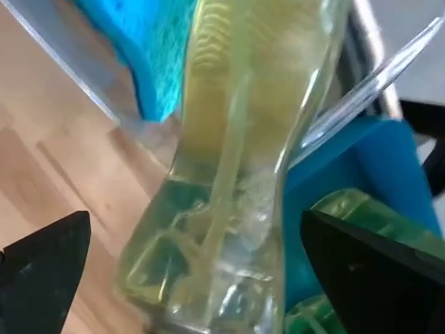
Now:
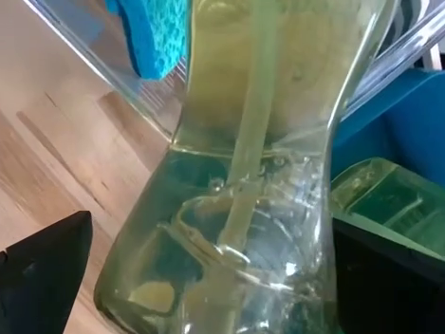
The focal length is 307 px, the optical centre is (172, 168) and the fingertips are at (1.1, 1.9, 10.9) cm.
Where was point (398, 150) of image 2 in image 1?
[370, 184]
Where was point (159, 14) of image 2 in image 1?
[161, 74]
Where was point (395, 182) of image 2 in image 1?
[368, 210]
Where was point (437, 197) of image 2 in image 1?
[403, 226]
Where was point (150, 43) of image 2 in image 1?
[153, 94]
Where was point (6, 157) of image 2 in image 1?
[24, 181]
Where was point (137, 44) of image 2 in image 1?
[143, 94]
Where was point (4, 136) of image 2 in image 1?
[24, 163]
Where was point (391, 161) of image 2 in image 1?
[363, 192]
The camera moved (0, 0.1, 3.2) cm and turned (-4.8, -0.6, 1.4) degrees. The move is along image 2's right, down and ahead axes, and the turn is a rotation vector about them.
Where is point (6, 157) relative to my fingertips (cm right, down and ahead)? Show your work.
Same point in image 1: (24, 181)
Lens distortion: small
Without the rotation = (24, 181) rotated by (4.8, 0.6, -1.4) degrees = (28, 159)
Shift in x = 28 − 6 = 22 px
Pixels from centre = 28 − 172 = -144 px
Depth = (focal length × move right − pixels from centre × move ahead) / shift = (307 × 0 − (-144) × 3.2) / 22 = (0 − (-460.8)) / 22 = 460.8 / 22 = 20.9 cm
Right of the camera ≈ -11.4 cm
Down from the camera ≈ -0.8 cm
From the fingertips = (right, down, depth) − fingertips = (-11.4, -0.8, 20.9) − (1.1, 1.9, 10.9) = (-12.5, -2.7, 10.0) cm
Would the fingertips close on that exact spot? no
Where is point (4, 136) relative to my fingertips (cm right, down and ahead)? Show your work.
Same point in image 1: (24, 163)
Lens distortion: small
Without the rotation = (24, 163) rotated by (4.8, 0.6, -1.4) degrees = (27, 141)
Shift in x = 27 − 4 = 23 px
Pixels from centre = 27 − 172 = -145 px
Depth = (focal length × move right − pixels from centre × move ahead) / shift = (307 × 0 − (-145) × 3.2) / 23 = (0 − (-464)) / 23 = 464 / 23 = 20.2 cm
Right of the camera = (x − centre x) × depth / focal length = (4 − 172) × 20.2 / 307 = -11.1 cm
Down from the camera = (y − centre y) × depth / focal length = (136 − 168) × 20.2 / 307 = -2.1 cm
From the fingertips = (right, down, depth) − fingertips = (-11.1, -2.1, 20.2) − (1.1, 1.9, 10.9) = (-12.2, -4.0, 9.3) cm
Would the fingertips close on that exact spot? no
